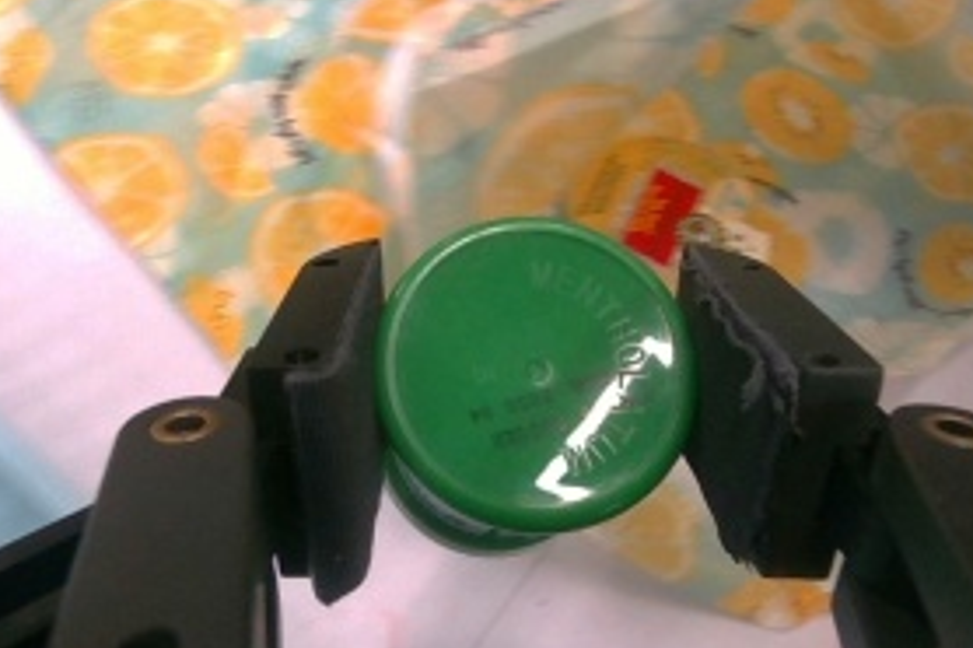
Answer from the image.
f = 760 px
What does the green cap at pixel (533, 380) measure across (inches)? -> Around 1.4 inches
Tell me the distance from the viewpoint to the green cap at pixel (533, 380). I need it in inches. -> Around 3.3 inches
